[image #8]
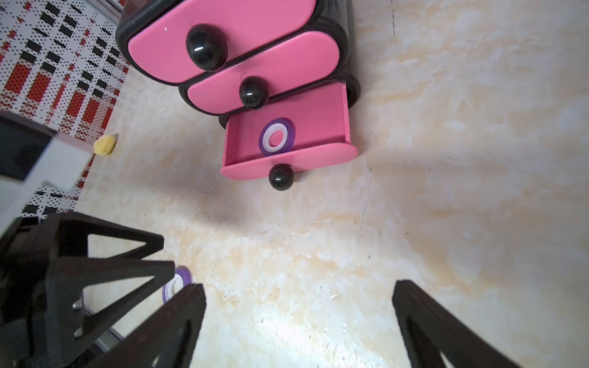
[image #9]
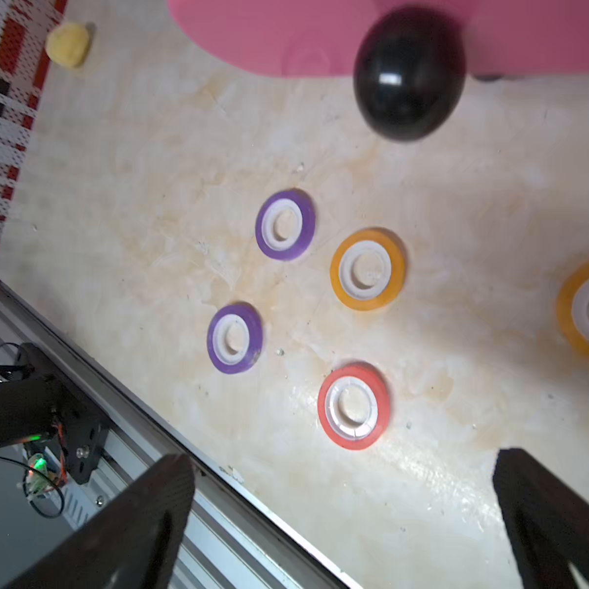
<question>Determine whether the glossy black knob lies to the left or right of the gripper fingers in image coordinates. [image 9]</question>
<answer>right</answer>
